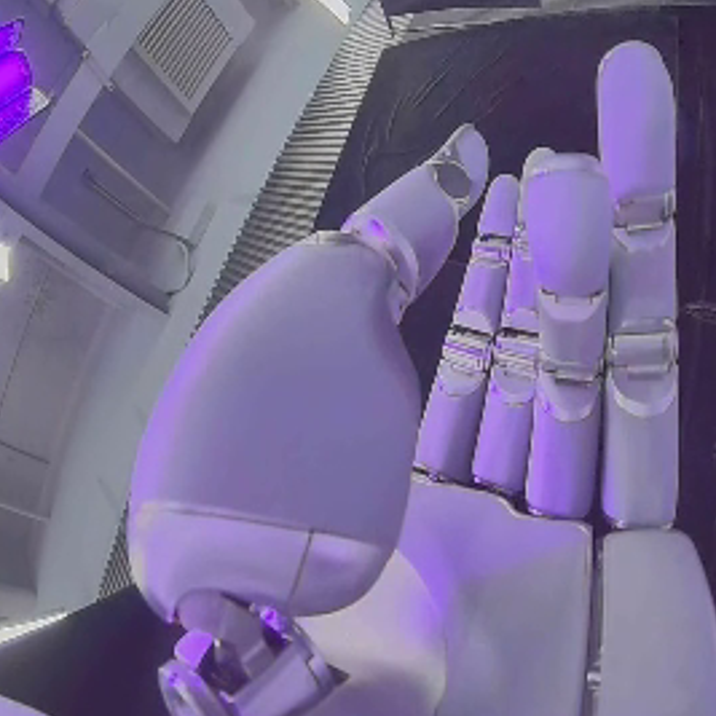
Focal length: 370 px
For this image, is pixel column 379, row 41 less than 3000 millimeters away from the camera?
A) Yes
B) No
A
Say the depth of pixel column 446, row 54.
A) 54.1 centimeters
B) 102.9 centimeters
B
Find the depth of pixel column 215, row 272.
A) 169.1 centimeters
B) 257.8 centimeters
A
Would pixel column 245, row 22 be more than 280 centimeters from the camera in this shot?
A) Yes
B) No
B
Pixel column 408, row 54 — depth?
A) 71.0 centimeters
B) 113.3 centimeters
B
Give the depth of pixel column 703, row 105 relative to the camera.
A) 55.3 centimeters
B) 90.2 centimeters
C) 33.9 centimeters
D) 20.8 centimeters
A
